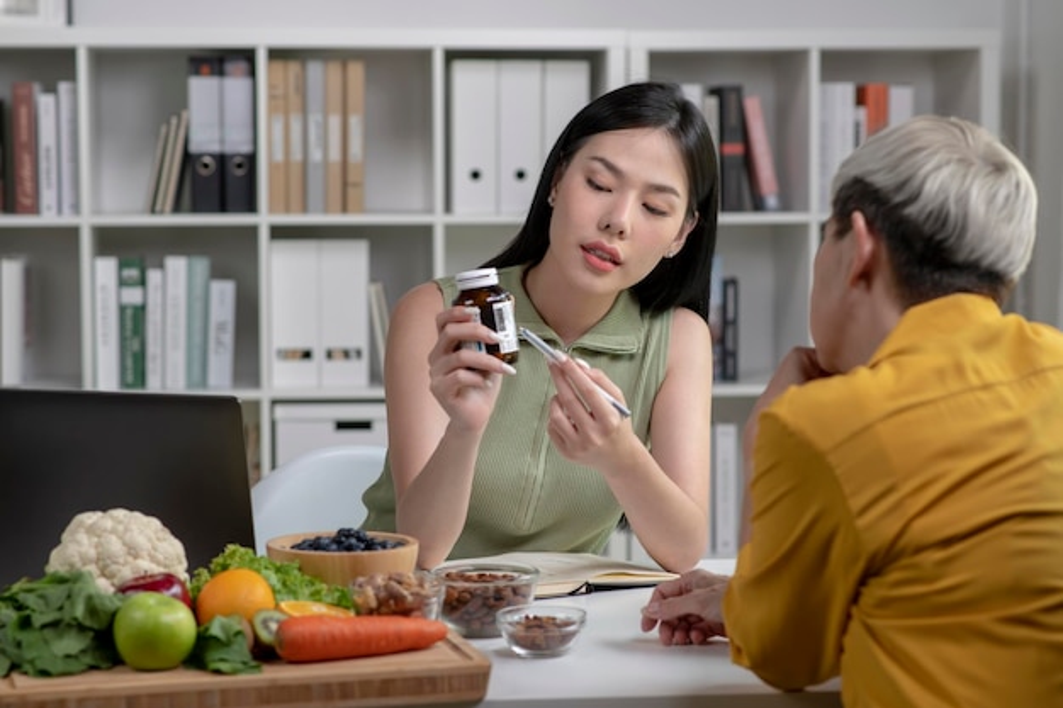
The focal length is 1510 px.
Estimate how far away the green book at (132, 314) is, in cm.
370.1
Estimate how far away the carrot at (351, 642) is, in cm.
139.8
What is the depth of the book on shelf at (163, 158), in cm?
376.0
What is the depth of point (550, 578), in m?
1.918
